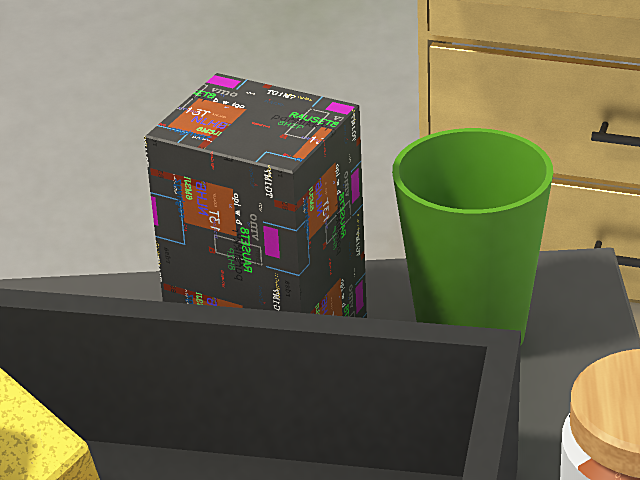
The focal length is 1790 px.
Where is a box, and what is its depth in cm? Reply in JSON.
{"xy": [259, 200], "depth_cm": 75.9}
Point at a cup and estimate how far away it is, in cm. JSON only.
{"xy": [472, 245], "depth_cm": 79.4}
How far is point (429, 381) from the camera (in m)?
0.75
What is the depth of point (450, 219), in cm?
78.6
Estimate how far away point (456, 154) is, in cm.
84.4
